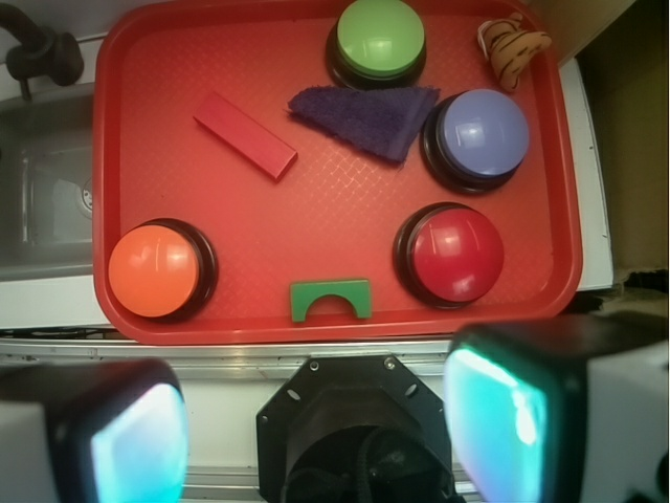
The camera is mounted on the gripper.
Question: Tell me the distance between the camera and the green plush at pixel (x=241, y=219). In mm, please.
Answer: I can't find the green plush in this picture.

Question: Give a pixel on the long flat red block, and its distance along the optical axis in mm.
Answer: (x=245, y=134), 289 mm

Question: Where in the image do you see a red button, and how far from the camera (in mm)?
Answer: (x=453, y=253), 267 mm

